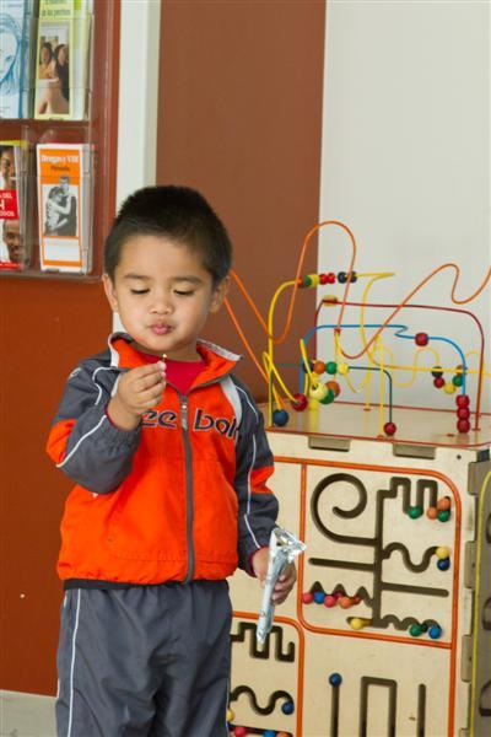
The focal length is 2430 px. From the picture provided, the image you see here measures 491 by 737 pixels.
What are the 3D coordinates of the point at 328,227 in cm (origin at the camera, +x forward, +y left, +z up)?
(610, -21, 35)

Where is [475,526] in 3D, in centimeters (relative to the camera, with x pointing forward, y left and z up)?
(417, -39, -27)

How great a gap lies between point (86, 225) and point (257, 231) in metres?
1.11

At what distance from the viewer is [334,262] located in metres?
6.09

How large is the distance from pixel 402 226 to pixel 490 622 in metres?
1.76

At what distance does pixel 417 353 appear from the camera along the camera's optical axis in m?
5.64

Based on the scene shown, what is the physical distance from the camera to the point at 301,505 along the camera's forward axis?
4336 millimetres

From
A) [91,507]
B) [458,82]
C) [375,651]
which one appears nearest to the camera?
[91,507]

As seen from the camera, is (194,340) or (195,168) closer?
(194,340)

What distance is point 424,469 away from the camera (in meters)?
4.20

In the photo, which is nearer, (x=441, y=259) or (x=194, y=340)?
(x=194, y=340)

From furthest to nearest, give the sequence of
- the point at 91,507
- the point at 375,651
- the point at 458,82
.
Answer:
1. the point at 458,82
2. the point at 375,651
3. the point at 91,507

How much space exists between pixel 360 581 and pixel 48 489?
0.65 m

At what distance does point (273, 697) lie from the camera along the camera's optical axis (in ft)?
14.5

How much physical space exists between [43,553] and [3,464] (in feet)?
0.60

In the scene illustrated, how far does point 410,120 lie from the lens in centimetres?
594

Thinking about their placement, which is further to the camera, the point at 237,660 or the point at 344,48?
the point at 344,48

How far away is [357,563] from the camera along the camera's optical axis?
14.0ft

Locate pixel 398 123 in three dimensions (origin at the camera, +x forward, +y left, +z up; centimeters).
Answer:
(596, -37, 60)

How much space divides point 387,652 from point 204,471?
1.42m

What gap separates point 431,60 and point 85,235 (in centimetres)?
172

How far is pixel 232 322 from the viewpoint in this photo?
17.0 feet

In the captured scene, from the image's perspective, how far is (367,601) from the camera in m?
4.27
